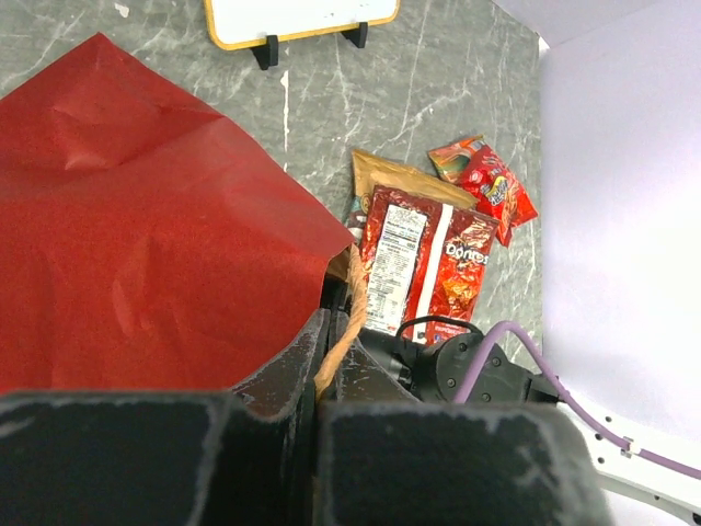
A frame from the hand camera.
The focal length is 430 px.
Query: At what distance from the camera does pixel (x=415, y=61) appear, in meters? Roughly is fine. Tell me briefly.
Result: In this image, the depth of pixel (x=415, y=61) is roughly 0.66 m.
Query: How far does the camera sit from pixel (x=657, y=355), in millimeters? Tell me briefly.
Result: The z-distance from the camera to pixel (x=657, y=355) is 752 mm.
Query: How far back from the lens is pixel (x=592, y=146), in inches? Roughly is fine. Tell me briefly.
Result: The camera is separated from pixel (x=592, y=146) by 34 in.
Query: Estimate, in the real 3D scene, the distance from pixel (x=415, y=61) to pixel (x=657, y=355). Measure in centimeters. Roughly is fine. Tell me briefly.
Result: A string stretched from pixel (x=415, y=61) to pixel (x=657, y=355) would measure 66 cm.
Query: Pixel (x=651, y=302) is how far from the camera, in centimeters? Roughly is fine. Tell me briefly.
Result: The depth of pixel (x=651, y=302) is 76 cm.
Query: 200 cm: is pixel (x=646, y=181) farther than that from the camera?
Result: nope
